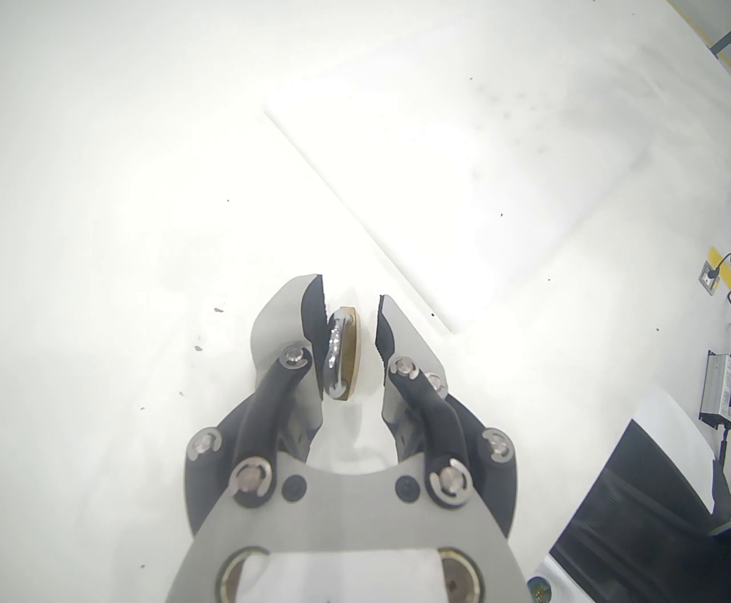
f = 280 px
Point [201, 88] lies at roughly eighteen centimetres from the camera.
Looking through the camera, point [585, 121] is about twenty-three centimetres away.
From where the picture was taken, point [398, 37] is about twenty-one centimetres away.
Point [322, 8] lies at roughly twenty centimetres from the camera.
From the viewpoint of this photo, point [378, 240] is eighteen centimetres away.
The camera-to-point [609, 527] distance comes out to forty-eight centimetres.
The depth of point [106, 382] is fourteen centimetres.
